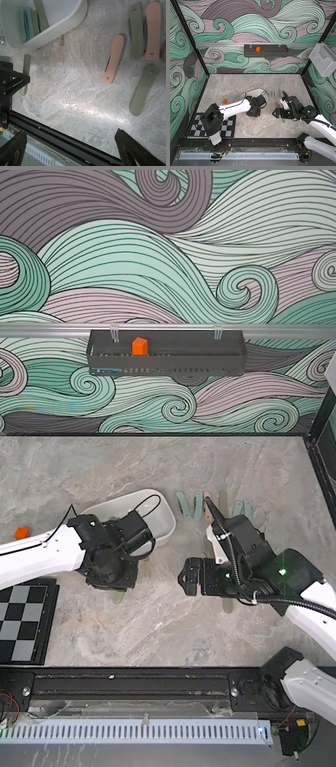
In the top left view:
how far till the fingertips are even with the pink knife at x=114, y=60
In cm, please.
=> 14.3 centimeters.
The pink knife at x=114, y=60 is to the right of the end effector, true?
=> Yes.
